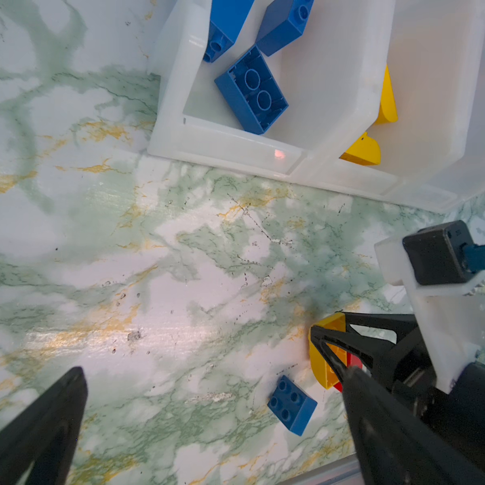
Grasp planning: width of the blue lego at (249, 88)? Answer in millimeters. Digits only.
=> 38
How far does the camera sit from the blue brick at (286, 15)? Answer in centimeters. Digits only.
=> 18.3
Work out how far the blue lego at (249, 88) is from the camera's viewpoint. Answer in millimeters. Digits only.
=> 193
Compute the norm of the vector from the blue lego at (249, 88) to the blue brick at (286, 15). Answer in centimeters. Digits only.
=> 4.8
